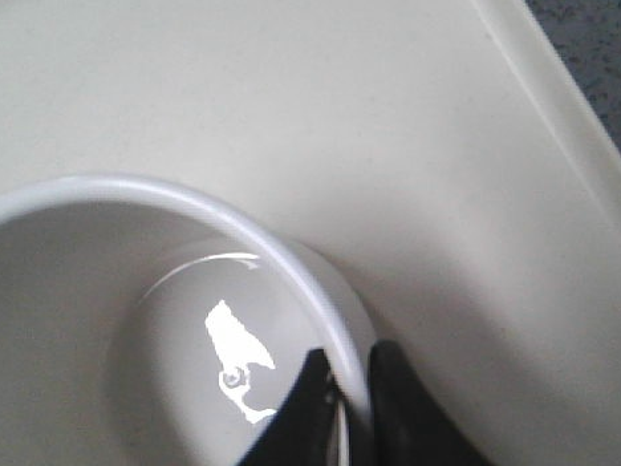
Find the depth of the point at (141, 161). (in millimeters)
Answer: 210 mm
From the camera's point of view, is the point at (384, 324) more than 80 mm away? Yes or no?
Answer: Yes
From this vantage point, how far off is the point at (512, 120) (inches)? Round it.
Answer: 8 in
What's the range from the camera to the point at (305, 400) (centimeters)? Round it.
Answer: 9 cm
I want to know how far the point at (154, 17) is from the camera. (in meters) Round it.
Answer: 0.21 m
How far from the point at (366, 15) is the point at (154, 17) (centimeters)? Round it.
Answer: 7 cm
